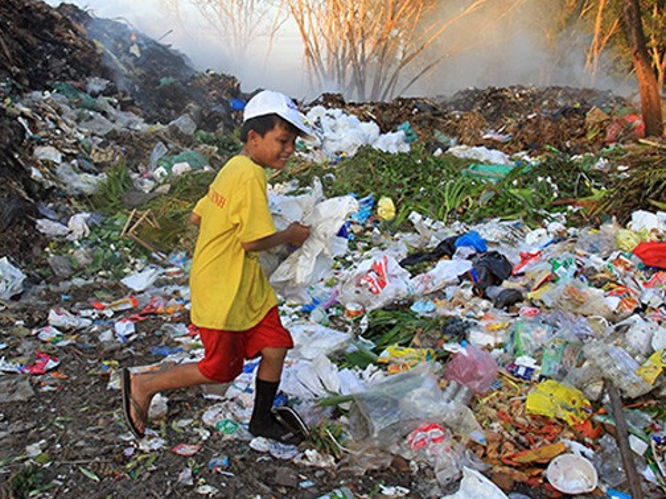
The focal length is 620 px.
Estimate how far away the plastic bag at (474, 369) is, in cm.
285.4
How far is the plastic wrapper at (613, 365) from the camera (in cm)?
277.5
